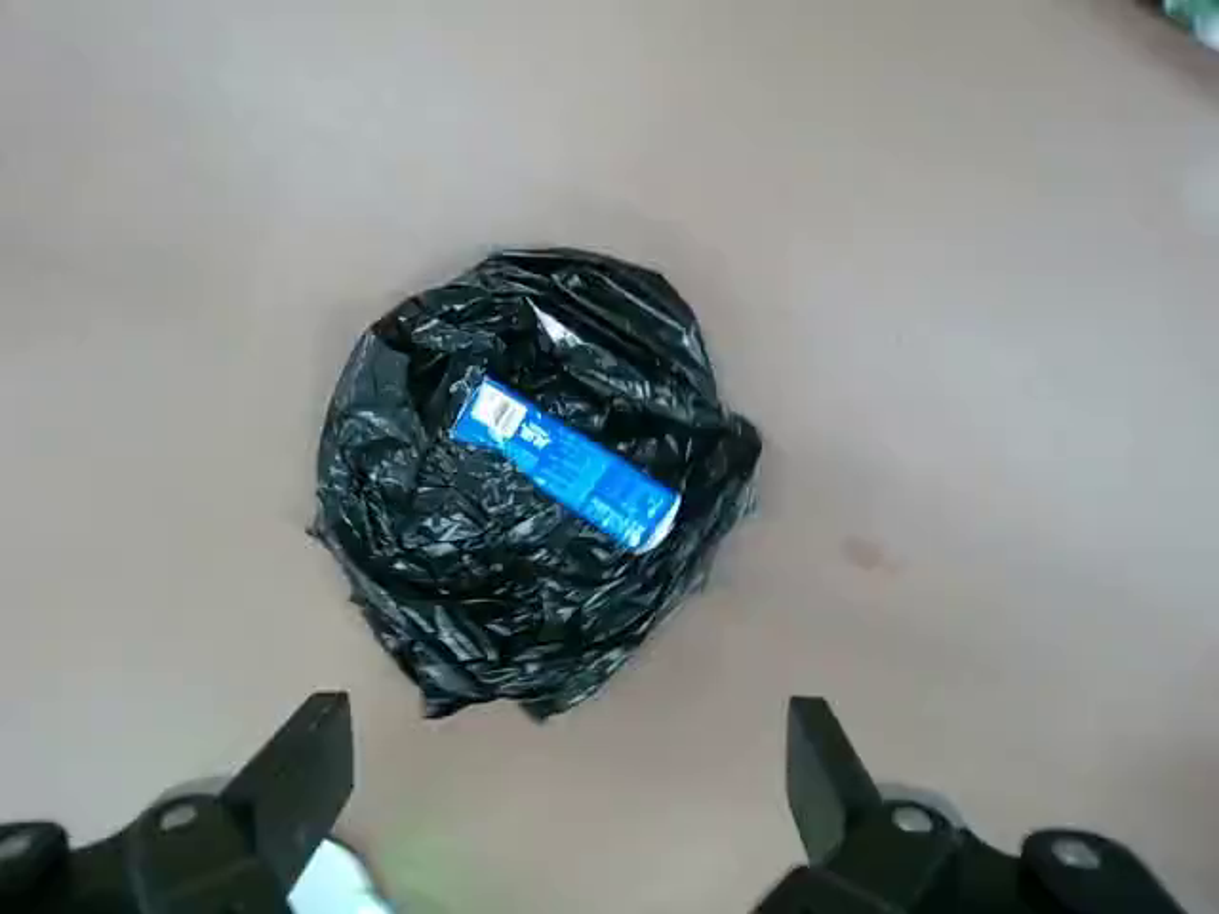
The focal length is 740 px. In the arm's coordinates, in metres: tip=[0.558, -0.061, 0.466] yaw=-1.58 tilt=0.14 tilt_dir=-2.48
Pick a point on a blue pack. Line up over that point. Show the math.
Blue pack: at (585, 476)
Spot straight below the gripper: (563, 398)
Error right in the picture ≈ 0.016 m
Error up in the picture ≈ -0.052 m
Picture right, in the arm's axes = (cos(yaw), sin(yaw)) = (cos(-1.58), sin(-1.58)) = (-0.009, -1.000)
Picture up, in the arm's axes = (-sin(yaw), cos(yaw)) = (1.000, -0.009)
Move = error right · picture right + error up · picture up = 0.016 · (-0.009, -1.000) + (-0.052) · (1.000, -0.009) = (-0.052, -0.016) m
Target = tip + move = (0.558, -0.061) + (-0.052, -0.016) = (0.506, -0.077) m
Distance to move = √((-0.052)² + (-0.016)²) = 0.054 m
Lined up already (within 0.02 m)? 0.054 ≥ 0.02, so no
